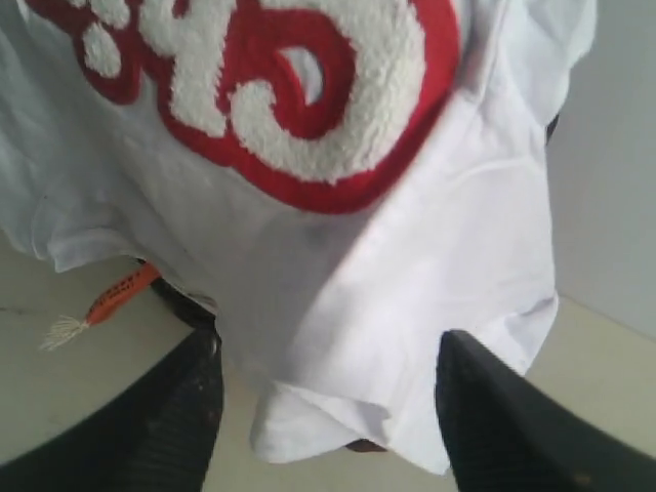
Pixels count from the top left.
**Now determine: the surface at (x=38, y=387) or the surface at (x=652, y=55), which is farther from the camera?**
The surface at (x=38, y=387)

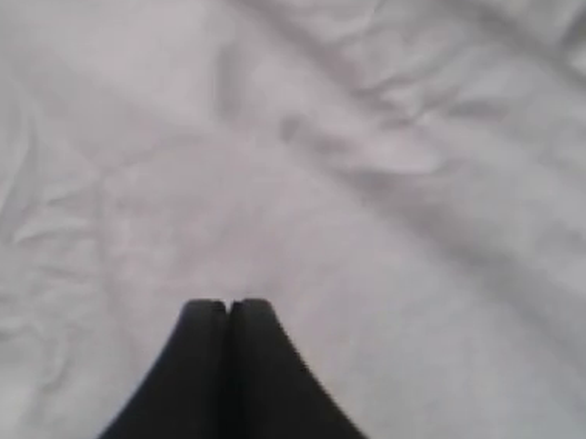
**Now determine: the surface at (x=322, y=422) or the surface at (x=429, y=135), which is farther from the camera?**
The surface at (x=429, y=135)

